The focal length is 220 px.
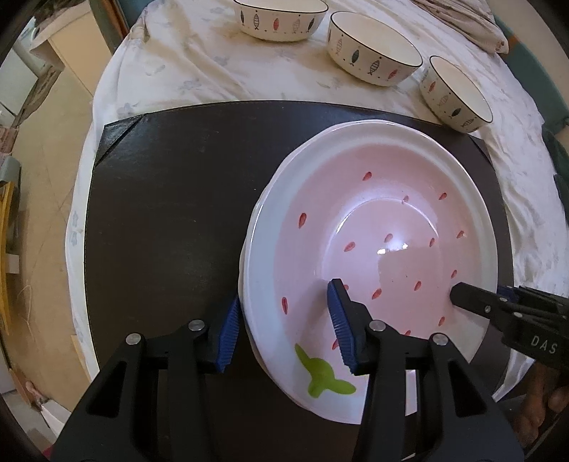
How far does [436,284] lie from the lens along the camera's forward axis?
138mm

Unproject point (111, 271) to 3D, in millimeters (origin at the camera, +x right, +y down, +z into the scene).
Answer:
(-132, 32, 128)

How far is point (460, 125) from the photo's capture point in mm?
179

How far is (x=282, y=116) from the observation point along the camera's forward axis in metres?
0.168

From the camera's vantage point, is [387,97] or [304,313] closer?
[304,313]

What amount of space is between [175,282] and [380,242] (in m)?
0.142

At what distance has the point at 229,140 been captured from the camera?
0.158 metres

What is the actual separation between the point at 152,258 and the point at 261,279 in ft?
0.294

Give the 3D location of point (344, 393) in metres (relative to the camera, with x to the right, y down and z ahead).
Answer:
(0.034, 0.094, 0.098)

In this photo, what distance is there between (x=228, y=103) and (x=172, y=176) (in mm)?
80

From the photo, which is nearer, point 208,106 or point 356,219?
point 356,219

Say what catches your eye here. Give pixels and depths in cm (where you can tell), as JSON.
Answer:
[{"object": "wrinkled white cloth", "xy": [199, 63], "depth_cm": 16.7}, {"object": "dark mat", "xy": [170, 212], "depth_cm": 14.2}, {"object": "pink plate", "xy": [374, 212], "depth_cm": 14.1}, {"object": "folded cloth", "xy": [463, 24]}]

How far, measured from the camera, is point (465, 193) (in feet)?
0.433

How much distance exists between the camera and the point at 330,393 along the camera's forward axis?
0.312 feet

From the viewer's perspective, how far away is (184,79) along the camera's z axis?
16.4 centimetres

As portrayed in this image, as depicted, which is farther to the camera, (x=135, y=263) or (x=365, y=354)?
(x=135, y=263)

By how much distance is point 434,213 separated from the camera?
14.5 cm

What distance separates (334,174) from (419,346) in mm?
103
